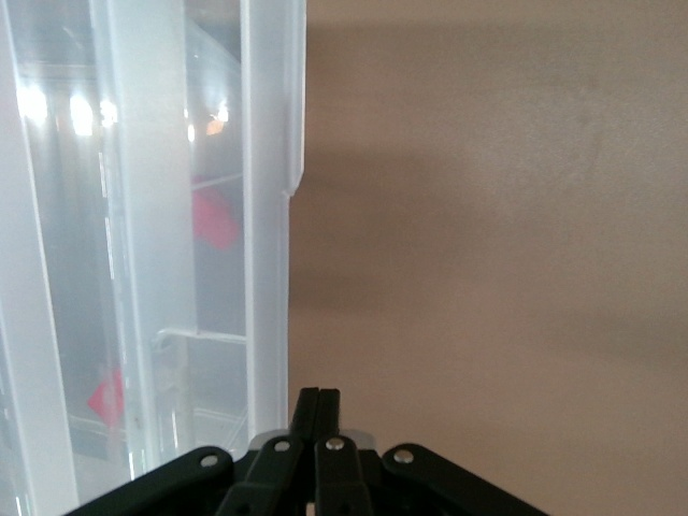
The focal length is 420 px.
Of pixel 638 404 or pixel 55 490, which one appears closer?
pixel 55 490

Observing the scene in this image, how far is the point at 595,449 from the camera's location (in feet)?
0.996

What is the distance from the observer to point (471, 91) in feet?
0.878

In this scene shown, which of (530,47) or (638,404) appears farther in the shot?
(638,404)

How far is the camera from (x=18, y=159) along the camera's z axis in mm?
224

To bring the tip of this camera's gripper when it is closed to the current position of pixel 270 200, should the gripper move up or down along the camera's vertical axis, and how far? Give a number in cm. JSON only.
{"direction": "up", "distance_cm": 8.6}

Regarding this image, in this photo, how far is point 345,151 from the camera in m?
0.292

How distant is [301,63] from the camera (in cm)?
18.7

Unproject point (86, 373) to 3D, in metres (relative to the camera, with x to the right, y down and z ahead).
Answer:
(-0.164, 0.072, 0.260)

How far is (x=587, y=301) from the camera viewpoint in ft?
0.925

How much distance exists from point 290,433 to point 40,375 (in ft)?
0.679

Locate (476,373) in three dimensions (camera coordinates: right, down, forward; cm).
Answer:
(9.7, 8.5, 30.9)

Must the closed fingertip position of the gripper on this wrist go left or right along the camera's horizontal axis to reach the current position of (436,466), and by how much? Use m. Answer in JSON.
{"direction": "right", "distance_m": 0.034}

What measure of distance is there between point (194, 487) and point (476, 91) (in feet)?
0.863

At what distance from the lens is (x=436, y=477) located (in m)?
0.100

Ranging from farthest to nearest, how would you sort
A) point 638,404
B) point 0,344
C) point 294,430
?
point 638,404
point 0,344
point 294,430

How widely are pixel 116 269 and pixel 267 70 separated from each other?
0.155 metres

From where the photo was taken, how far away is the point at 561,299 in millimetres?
285

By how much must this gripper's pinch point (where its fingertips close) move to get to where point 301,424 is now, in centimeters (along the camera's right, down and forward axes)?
(-0.4, -0.8, -3.2)

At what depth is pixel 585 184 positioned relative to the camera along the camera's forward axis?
266mm

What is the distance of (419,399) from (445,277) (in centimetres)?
10.0

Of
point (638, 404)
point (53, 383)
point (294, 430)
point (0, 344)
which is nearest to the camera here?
point (294, 430)

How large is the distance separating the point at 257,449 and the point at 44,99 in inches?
8.97

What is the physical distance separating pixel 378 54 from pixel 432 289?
165 millimetres

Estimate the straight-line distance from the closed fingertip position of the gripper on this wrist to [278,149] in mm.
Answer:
111

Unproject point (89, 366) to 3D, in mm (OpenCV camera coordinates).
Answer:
(-162, 67, 259)
